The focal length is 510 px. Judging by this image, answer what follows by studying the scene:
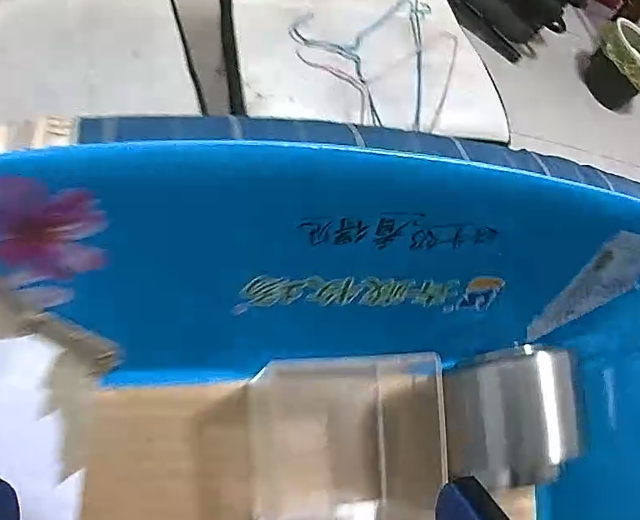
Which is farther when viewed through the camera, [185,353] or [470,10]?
[470,10]

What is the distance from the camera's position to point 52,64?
63.7 centimetres

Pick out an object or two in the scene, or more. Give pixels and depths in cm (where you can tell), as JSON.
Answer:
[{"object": "clear plastic cube box", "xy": [347, 447]}, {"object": "open blue cardboard box", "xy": [388, 231]}, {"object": "shiny metal cup", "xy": [513, 422], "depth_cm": 20.1}]

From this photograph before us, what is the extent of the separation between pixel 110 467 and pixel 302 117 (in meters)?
0.571

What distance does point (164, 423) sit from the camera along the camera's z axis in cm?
21.8

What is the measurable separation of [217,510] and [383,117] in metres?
0.604

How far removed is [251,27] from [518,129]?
980 millimetres

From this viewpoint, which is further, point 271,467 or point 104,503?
point 271,467

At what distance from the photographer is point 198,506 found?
0.688ft

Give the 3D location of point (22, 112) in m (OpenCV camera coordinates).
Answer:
(-0.396, -0.219, 0.597)

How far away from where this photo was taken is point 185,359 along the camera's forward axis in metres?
0.224

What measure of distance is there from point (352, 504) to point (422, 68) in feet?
2.310

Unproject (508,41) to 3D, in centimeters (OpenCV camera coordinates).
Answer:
(64.2, -72.5, 149.8)

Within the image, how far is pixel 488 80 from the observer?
800mm

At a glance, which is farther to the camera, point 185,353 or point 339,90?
point 339,90

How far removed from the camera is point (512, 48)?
59.41 inches

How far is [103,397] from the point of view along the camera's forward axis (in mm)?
213

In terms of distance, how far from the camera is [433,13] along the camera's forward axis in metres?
0.838
